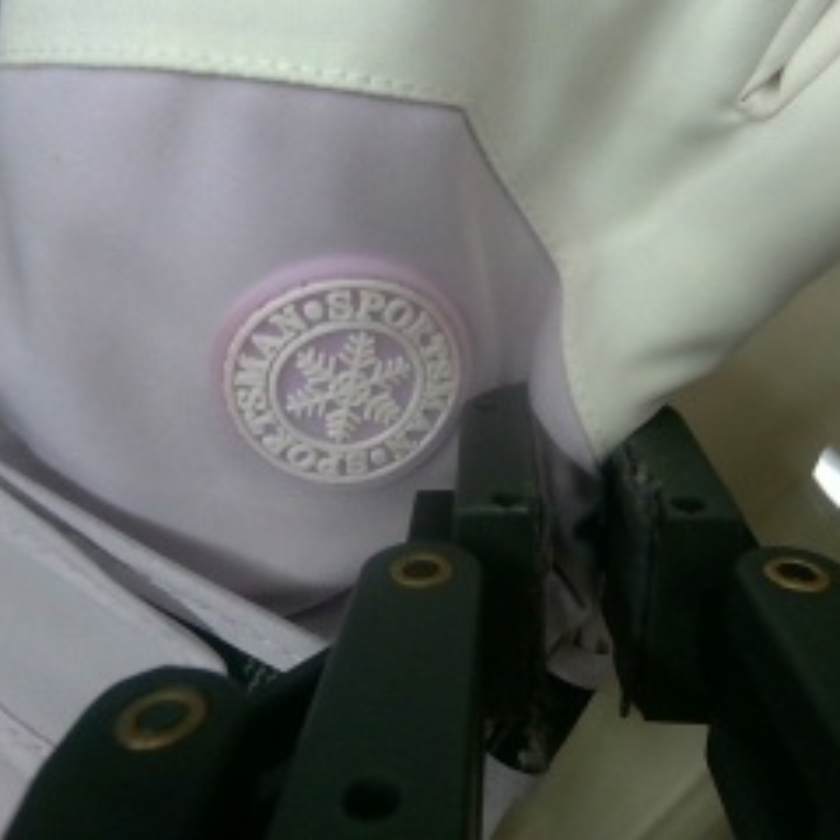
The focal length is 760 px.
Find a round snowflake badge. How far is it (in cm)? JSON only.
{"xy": [344, 355], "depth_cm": 9.1}
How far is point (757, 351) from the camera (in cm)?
19.3
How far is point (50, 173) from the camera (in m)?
0.079
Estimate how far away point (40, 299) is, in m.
0.084
